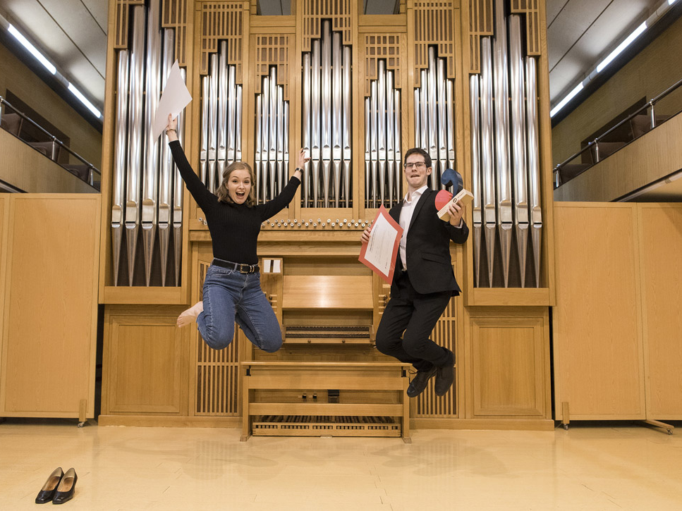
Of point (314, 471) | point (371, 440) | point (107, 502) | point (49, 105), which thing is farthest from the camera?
point (49, 105)

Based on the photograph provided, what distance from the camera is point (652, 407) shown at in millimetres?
5400

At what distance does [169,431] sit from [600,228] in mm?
4680

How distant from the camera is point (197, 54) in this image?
5.73m

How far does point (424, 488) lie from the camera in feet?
11.2

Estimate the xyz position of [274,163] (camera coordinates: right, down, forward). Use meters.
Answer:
(-0.66, -0.93, 5.54)

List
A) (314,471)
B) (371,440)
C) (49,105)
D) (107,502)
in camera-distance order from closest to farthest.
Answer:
1. (107,502)
2. (314,471)
3. (371,440)
4. (49,105)

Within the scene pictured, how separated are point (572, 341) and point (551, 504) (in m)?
2.69

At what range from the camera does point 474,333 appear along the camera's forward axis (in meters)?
5.54

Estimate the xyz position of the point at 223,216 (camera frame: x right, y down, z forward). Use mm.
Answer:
(-816, -276, 3850)

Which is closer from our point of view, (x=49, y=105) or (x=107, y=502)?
(x=107, y=502)

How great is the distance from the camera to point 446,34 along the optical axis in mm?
5732

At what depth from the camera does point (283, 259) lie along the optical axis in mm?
5667

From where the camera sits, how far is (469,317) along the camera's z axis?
5.55 metres

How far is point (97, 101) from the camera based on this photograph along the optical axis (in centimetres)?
1149

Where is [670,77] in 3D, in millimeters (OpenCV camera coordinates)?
(4652, -2520, 7805)

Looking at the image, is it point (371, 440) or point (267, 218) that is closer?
point (267, 218)

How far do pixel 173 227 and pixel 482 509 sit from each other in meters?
3.92

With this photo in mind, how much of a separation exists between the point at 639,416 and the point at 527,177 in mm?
2580

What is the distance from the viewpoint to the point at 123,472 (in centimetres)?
372

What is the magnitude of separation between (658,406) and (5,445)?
234 inches

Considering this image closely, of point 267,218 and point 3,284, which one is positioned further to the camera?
point 3,284

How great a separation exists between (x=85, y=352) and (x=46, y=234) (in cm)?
125
